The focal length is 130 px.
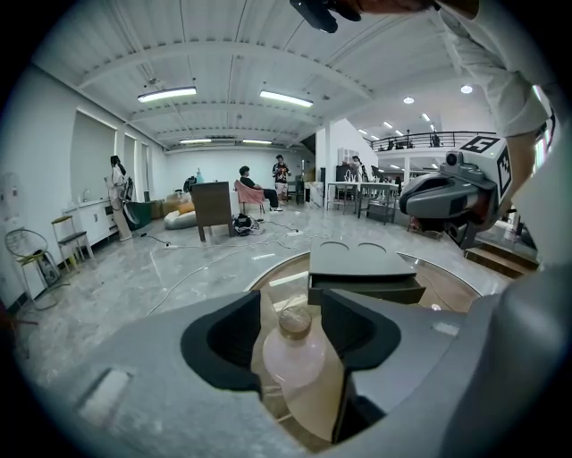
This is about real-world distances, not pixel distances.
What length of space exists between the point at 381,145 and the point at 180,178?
11.11m

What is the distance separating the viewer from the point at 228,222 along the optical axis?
1.76 metres

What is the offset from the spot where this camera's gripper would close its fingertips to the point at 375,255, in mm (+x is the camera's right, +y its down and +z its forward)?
(221, 21, 199)

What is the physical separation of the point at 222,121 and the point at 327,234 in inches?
185.04

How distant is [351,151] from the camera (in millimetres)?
4719

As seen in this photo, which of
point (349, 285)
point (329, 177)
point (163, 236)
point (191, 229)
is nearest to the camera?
point (349, 285)

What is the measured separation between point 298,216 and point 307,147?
13.825ft

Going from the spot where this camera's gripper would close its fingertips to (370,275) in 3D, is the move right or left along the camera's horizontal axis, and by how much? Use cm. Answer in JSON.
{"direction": "right", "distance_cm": 16.1}

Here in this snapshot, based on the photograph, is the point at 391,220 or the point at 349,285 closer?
the point at 349,285

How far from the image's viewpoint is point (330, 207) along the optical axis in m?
4.01

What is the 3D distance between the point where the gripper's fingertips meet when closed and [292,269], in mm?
281

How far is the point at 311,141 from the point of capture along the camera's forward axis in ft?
16.53

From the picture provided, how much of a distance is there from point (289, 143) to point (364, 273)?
640.7cm

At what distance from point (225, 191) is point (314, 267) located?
1.69 metres

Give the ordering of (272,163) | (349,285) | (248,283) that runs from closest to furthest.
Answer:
(349,285) < (248,283) < (272,163)

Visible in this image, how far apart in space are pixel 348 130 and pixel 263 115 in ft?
10.98

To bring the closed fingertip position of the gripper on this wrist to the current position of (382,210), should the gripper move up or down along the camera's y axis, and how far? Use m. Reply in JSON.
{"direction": "up", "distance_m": 0.389}

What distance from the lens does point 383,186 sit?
2.15 meters

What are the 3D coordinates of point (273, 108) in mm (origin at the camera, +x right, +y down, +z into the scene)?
(-358, -3247, 3012)

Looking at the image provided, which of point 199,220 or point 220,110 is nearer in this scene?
point 199,220

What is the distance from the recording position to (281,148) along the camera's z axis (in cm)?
573.2

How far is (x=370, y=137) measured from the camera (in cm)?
645.3

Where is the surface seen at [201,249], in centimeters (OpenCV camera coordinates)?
(-101.9, 27.1, 144.5)

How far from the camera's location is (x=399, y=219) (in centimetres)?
225.7

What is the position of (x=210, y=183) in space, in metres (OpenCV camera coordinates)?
(-0.960, -0.537, 1.524)

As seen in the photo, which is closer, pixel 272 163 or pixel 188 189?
pixel 188 189

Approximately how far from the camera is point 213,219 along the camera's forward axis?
1658 millimetres
